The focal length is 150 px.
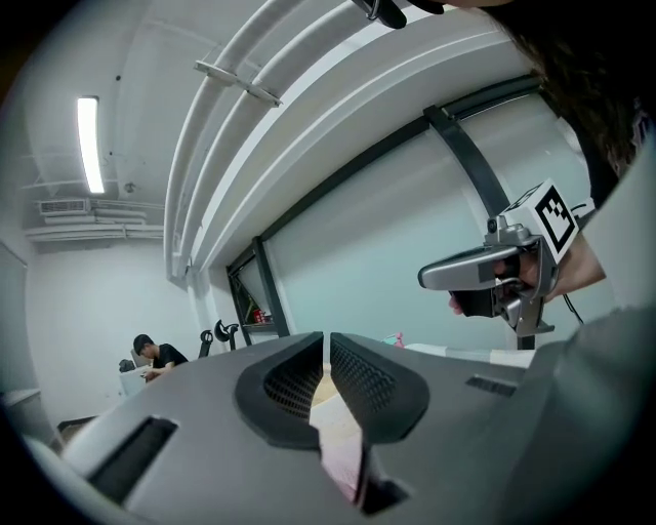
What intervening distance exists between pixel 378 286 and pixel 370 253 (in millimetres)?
205

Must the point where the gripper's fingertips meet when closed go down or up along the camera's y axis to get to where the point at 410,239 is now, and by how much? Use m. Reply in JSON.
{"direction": "up", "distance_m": 0.158}

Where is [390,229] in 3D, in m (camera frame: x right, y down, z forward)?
(0.351, -0.169, 0.842)

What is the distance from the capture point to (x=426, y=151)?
0.680 m

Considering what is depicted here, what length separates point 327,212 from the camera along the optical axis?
3.564 ft

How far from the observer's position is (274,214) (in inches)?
47.72

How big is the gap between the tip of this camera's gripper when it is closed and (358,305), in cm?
92.3

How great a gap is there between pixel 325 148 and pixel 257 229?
950mm

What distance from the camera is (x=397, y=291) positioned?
0.832 meters

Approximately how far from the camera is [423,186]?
0.716m

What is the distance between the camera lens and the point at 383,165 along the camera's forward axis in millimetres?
833

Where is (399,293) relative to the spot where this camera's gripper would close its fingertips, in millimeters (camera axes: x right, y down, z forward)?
(395, 147, 715)

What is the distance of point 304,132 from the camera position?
2.396 ft

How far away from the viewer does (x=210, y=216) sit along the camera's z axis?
4.160 ft

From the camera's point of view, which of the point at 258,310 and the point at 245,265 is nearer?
the point at 245,265

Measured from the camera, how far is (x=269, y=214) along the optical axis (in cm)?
118.1

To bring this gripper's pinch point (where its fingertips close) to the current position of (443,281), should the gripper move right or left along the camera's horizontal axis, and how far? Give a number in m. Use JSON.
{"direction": "right", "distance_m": 0.110}

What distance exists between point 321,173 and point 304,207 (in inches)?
12.75

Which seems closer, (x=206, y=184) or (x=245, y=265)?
(x=206, y=184)

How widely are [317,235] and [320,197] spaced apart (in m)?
0.286

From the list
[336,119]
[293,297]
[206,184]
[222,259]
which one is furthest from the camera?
[222,259]

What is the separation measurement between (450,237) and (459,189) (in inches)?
10.20

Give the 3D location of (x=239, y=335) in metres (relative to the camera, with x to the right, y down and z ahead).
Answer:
(-1.204, 1.043, 1.788)

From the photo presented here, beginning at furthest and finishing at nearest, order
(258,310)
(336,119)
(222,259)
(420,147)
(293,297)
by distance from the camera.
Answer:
(258,310)
(222,259)
(293,297)
(420,147)
(336,119)

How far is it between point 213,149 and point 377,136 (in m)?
0.939

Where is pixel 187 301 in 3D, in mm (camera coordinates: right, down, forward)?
(-2415, 741, 2039)

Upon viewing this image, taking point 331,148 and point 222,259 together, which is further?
point 222,259
